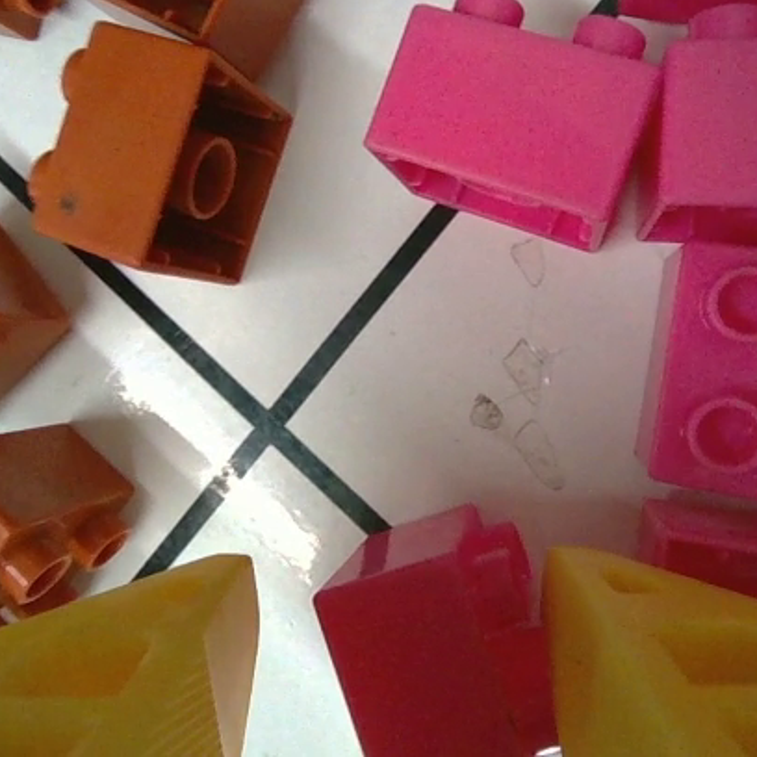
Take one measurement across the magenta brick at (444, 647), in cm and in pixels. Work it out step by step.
Physical span ≈ 2.6 cm
Edges: (338, 680), (537, 619)
Span in pixels = sqrt((537 - 338)^2 + (680 - 619)^2) = 208 px
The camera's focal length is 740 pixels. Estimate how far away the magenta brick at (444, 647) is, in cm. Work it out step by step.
Depth = focal length * physical span / span in pixels = 740 * 2.6 / 208 = 9.2 cm
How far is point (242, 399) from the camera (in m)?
0.129
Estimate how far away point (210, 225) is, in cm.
12.8
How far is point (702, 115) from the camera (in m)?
0.083
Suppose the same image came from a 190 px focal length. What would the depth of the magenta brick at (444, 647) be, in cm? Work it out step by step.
Depth = focal length * physical span / span in pixels = 190 * 2.6 / 208 = 2.4 cm
